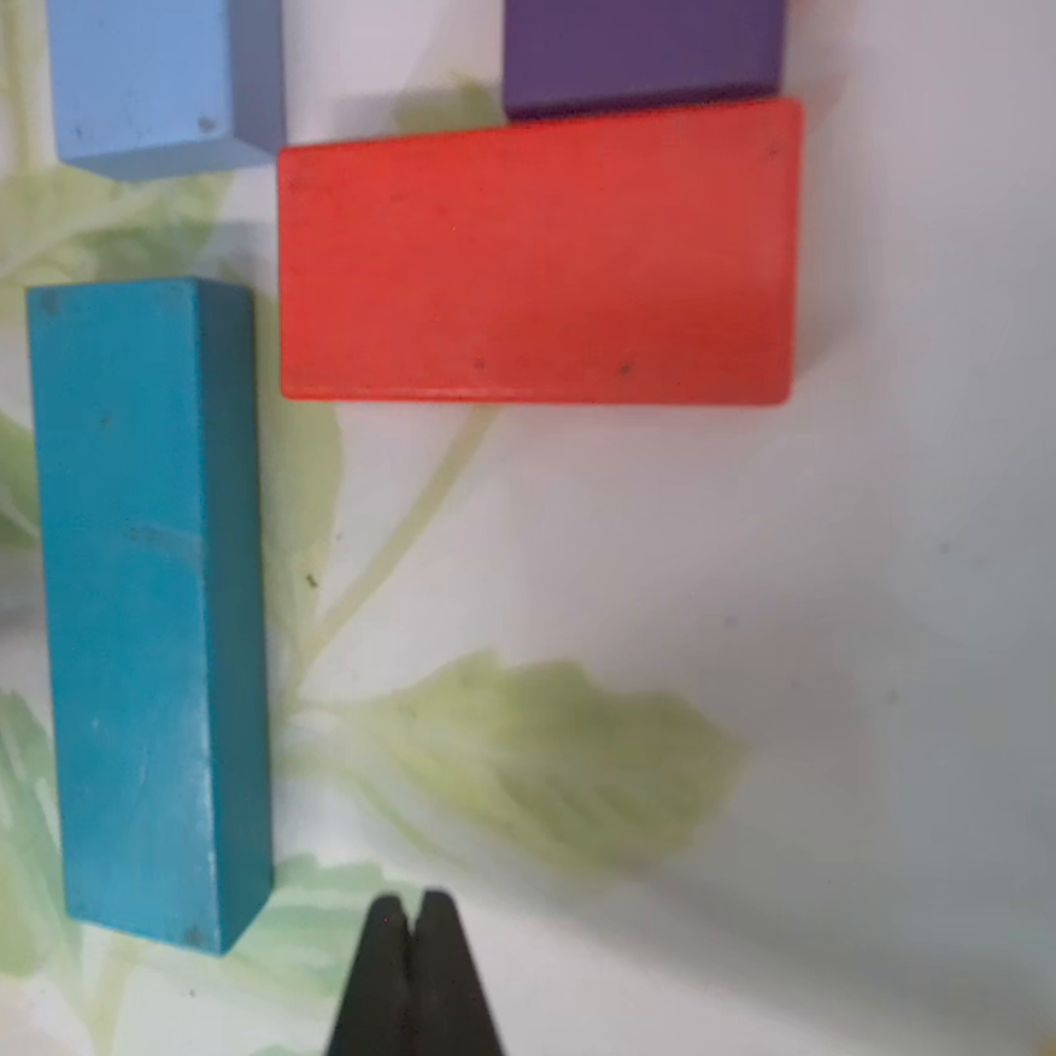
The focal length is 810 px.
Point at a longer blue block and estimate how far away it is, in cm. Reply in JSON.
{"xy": [135, 350], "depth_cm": 11.2}
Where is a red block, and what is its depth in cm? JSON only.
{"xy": [569, 259], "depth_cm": 9.0}
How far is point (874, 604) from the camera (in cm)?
9.6
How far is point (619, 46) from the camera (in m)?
0.086
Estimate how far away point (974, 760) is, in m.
0.094
